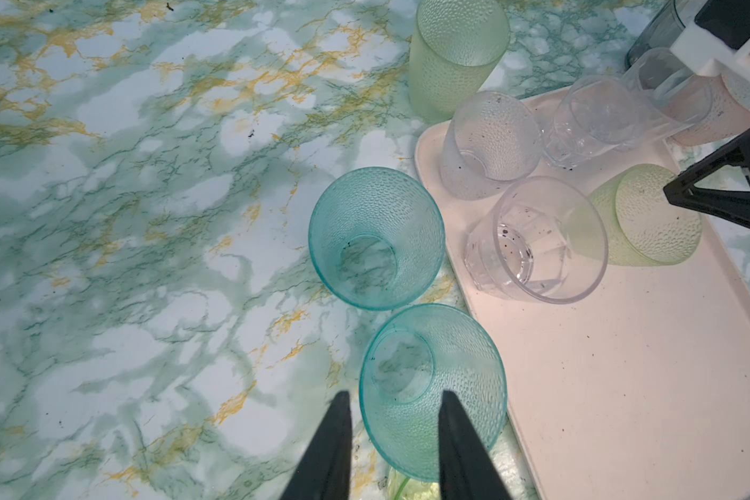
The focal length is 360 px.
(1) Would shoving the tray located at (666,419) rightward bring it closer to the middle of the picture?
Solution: no
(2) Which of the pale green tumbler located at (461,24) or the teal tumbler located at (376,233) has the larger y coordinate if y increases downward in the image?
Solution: the teal tumbler
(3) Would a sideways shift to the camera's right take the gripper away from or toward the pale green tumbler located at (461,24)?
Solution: toward
